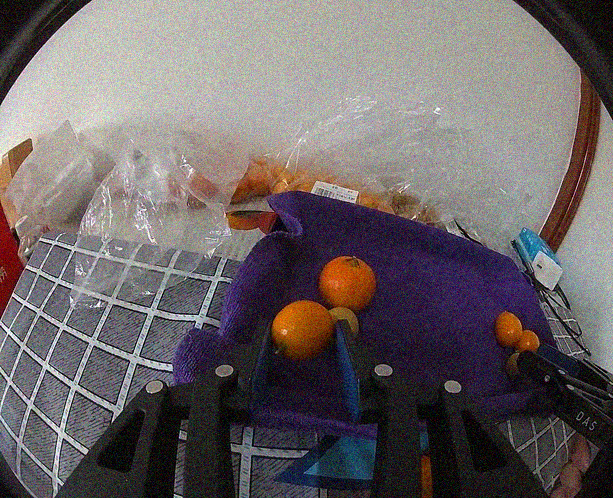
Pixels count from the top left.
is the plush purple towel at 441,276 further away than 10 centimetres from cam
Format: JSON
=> {"answer": true}
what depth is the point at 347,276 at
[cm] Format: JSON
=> {"answer_cm": 15.8}
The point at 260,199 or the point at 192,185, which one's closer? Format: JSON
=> {"answer": "point at 192,185"}
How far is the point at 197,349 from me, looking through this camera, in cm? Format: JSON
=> {"answer_cm": 9.2}
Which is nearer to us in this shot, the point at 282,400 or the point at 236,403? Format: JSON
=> {"answer": "point at 236,403"}
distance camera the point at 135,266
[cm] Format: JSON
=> {"answer_cm": 16.5}
